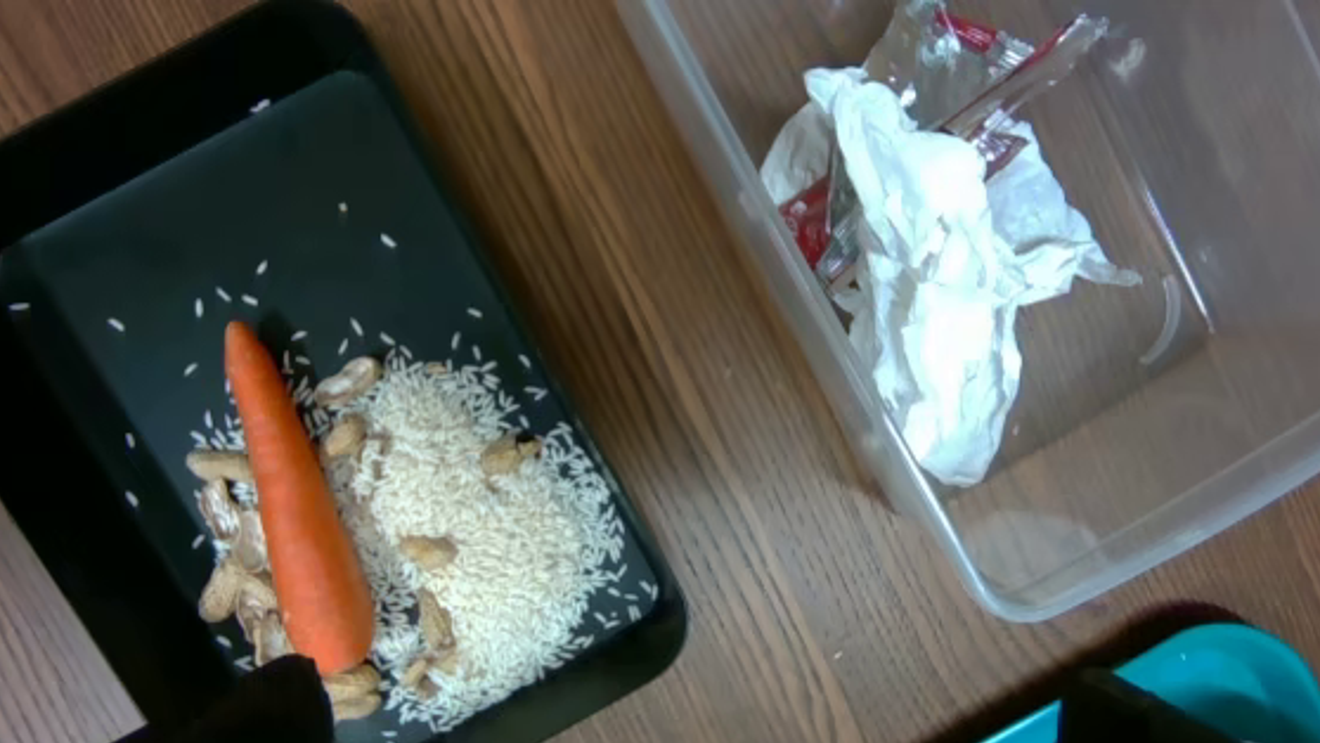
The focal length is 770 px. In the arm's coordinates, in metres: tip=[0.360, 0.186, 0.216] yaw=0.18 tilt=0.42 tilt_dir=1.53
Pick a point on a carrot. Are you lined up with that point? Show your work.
Carrot: pixel (311, 557)
Where the gripper would land: (642, 486)
Offset right in the picture ≈ -0.122 m
Offset up in the picture ≈ -0.023 m
Picture right, in the arm's axes = (cos(yaw), sin(yaw)) = (cos(0.18), sin(0.18)) = (0.984, 0.179)
Picture up, in the arm's axes = (-sin(yaw), cos(yaw)) = (-0.179, 0.984)
Move = offset right × picture right + offset up × picture up = -0.122 × (0.984, 0.179) + (-0.023) × (-0.179, 0.984) = (-0.116, -0.044) m
New position = tip + move = (0.360, 0.186) + (-0.116, -0.044) = (0.244, 0.142) m
Distance to move = √((-0.116)² + (-0.044)²) = 0.124 m
Lined up (within 0.02 m)? 0.124 ≥ 0.02, so no
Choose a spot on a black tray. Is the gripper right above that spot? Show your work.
Black tray: pixel (121, 211)
Where the gripper would land: (642, 486)
Offset right in the picture ≈ -0.199 m
Offset up in the picture ≈ 0.106 m
Picture right, in the arm's axes = (cos(yaw), sin(yaw)) = (cos(0.18), sin(0.18)) = (0.984, 0.179)
Picture up, in the arm's axes = (-sin(yaw), cos(yaw)) = (-0.179, 0.984)
Move = offset right × picture right + offset up × picture up = -0.199 × (0.984, 0.179) + 0.106 × (-0.179, 0.984) = (-0.215, 0.069) m
New position = tip + move = (0.360, 0.186) + (-0.215, 0.069) = (0.145, 0.255) m
Distance to move = √((-0.215)² + 0.069²) = 0.226 m
Lined up (within 0.02 m)? 0.226 ≥ 0.02, so no
